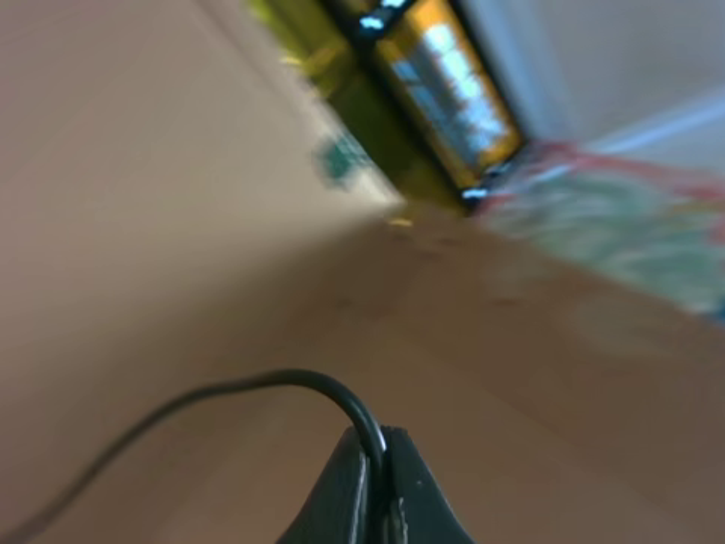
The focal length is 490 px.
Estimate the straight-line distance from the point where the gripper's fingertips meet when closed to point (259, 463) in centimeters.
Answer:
37.7

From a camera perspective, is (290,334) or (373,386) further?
(290,334)

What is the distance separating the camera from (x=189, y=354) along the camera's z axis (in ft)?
1.581

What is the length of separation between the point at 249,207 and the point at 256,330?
0.425ft

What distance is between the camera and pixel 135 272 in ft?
1.403

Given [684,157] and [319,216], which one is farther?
[684,157]

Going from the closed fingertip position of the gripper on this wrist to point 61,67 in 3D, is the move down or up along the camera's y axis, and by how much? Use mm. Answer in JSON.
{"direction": "up", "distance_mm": 184}

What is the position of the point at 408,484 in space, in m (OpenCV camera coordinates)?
(0.007, 0.030, 0.069)

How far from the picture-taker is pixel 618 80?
48.70 inches

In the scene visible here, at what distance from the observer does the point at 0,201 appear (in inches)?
13.90

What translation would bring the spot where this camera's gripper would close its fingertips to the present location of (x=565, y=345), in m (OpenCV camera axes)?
(0.144, 0.019, 0.254)

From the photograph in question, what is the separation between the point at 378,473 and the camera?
0.255 ft

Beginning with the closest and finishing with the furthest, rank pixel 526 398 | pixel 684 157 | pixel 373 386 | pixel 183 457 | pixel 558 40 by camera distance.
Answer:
pixel 526 398, pixel 373 386, pixel 183 457, pixel 558 40, pixel 684 157

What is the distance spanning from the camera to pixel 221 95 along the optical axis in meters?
0.430

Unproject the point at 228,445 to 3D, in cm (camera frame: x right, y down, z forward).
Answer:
(-12.6, 16.3, 46.6)

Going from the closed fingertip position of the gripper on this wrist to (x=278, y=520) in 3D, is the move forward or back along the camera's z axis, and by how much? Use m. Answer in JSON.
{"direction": "forward", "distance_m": 0.298}

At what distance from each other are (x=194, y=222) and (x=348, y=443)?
15.68 inches

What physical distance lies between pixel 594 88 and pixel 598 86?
1.3cm

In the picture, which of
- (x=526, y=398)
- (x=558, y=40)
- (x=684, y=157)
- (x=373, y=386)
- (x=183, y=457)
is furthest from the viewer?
(x=684, y=157)

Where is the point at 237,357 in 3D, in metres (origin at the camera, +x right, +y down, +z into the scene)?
(-0.129, 0.089, 0.515)

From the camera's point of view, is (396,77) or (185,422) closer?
(185,422)

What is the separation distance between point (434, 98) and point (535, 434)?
1.169 metres

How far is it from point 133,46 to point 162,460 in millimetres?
381

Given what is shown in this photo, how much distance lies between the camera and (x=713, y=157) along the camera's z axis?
1.276 m

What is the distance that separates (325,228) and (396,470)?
0.466 metres

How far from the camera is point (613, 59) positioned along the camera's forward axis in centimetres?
119.7

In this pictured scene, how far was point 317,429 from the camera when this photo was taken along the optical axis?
420 millimetres
